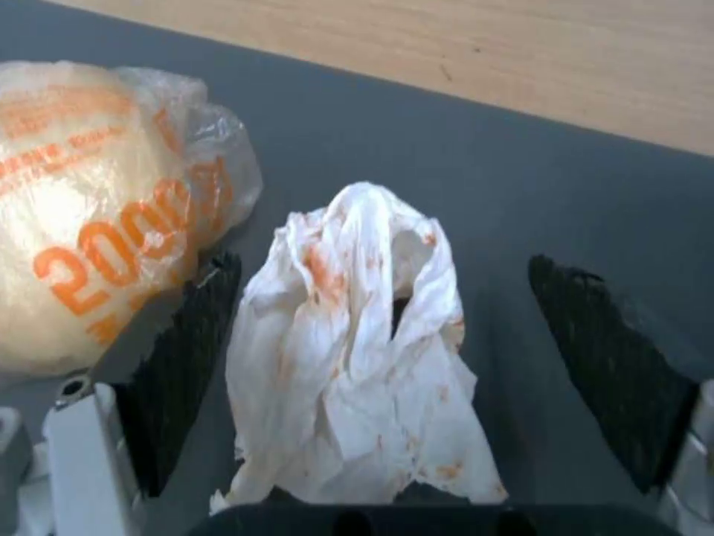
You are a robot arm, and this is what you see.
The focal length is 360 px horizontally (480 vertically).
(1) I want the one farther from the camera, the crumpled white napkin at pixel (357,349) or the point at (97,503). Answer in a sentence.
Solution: Depth comparison of the crumpled white napkin at pixel (357,349) and the point at (97,503): the farther is the crumpled white napkin at pixel (357,349).
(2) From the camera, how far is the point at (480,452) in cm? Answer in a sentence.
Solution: The distance between the lens and the point at (480,452) is 10.2 cm.
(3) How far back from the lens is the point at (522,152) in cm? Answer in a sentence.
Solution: The scene depth at the point at (522,152) is 19.0 cm.
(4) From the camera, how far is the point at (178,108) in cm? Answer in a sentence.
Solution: The point at (178,108) has a depth from the camera of 12.0 cm.
